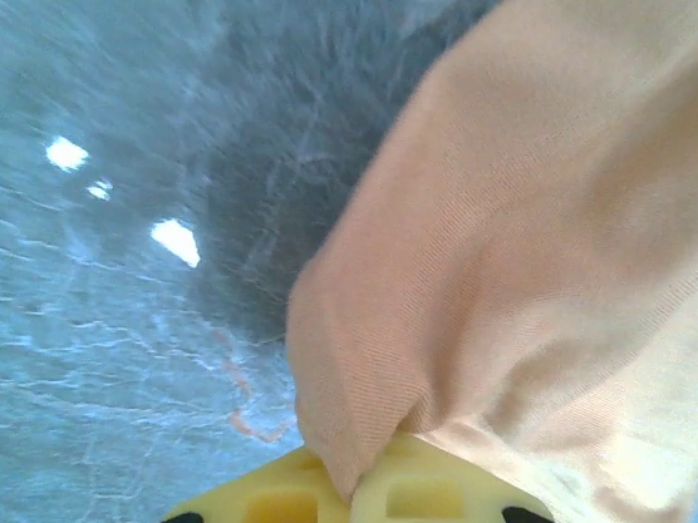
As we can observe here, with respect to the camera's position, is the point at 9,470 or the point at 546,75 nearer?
the point at 546,75

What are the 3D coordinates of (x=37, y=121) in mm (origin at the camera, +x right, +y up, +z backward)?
(-57, 25, -89)

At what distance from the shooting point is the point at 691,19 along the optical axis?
0.09 metres

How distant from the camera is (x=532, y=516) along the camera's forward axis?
63 mm

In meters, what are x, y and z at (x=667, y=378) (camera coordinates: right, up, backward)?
(0.079, -0.029, -0.121)

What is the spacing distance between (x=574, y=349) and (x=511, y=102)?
59 mm

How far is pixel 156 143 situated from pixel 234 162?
15mm

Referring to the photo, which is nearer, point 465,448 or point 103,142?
point 103,142

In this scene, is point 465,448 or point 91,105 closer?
point 91,105

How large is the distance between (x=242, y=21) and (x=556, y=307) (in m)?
0.09

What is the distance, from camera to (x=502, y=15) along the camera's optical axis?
0.293 feet

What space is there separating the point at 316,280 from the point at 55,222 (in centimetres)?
5.3

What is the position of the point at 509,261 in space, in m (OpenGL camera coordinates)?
(0.035, 0.000, -0.109)

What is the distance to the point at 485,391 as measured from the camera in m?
0.12

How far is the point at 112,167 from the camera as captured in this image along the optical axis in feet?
0.31

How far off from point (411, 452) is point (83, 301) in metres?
0.07

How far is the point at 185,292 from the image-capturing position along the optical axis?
0.10 meters

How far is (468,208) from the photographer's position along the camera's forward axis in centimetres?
10.3

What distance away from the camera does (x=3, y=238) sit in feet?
0.32

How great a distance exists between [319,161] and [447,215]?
28 millimetres

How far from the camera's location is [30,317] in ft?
0.34
